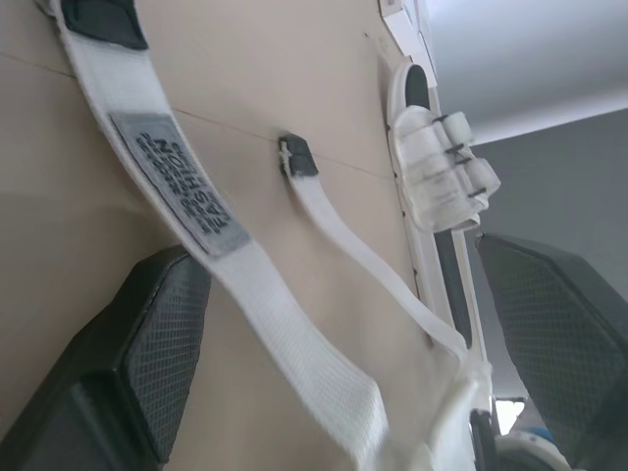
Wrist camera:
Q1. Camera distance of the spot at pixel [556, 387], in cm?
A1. roughly 7.1cm

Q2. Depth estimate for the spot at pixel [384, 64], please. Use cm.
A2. roughly 37.9cm

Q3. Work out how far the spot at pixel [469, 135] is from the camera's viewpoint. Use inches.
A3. roughly 12.3in

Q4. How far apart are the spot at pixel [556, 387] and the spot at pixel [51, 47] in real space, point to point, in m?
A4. roughly 0.120m

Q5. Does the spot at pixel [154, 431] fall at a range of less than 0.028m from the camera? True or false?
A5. false

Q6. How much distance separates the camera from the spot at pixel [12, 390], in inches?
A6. roughly 2.5in

